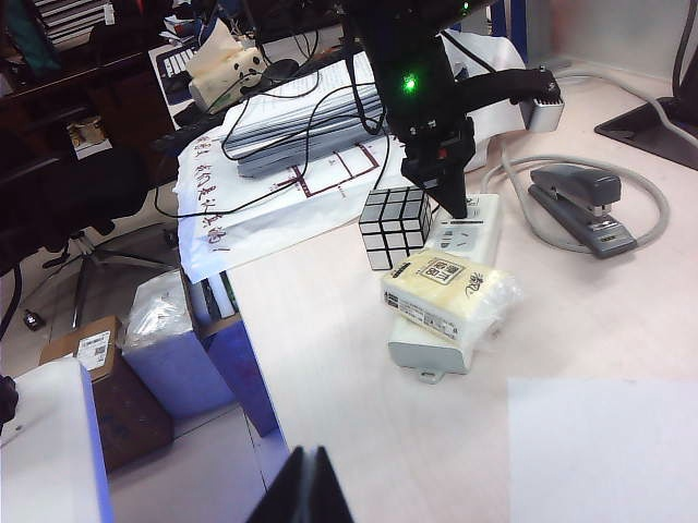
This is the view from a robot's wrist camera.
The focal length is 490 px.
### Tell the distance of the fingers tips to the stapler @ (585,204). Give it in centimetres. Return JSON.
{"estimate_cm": 39.6}

